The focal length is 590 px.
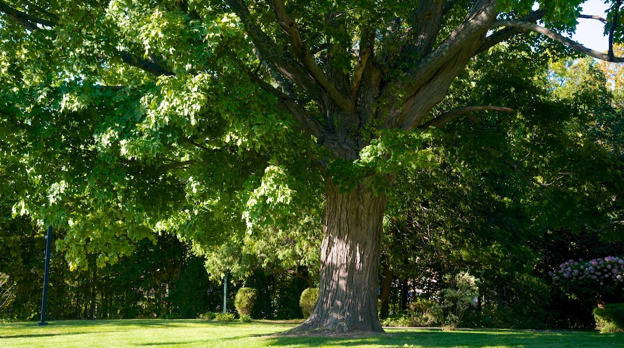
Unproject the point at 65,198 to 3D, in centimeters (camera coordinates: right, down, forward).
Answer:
(-394, 40, 945)

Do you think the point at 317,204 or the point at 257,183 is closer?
the point at 257,183

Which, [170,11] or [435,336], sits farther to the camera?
[435,336]

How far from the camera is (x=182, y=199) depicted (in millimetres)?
10898

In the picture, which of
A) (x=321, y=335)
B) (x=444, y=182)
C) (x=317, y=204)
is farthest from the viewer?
(x=444, y=182)

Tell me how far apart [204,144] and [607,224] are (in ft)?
27.6

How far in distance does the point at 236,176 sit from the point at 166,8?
2860 mm

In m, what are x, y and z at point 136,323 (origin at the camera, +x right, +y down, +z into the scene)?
(-5.00, 4.25, 16.88)

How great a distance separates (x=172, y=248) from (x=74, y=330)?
919 centimetres

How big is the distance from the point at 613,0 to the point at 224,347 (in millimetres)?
7576

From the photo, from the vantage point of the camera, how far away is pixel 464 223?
17469 millimetres

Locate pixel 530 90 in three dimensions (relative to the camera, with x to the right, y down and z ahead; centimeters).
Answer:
(492, -189, 1335)

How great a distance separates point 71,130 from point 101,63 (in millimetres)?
2677

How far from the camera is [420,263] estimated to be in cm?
1817

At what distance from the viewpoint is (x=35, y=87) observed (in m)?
9.46

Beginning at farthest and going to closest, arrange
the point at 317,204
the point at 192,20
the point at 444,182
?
the point at 444,182
the point at 317,204
the point at 192,20

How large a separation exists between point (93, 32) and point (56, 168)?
2.34 metres

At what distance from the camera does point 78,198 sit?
34.3 ft

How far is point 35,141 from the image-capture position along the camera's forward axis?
8898mm

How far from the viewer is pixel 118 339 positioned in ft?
36.7

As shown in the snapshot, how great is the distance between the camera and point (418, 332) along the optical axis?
506 inches

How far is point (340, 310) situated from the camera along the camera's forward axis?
10.5 m

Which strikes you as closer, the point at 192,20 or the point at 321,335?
the point at 192,20
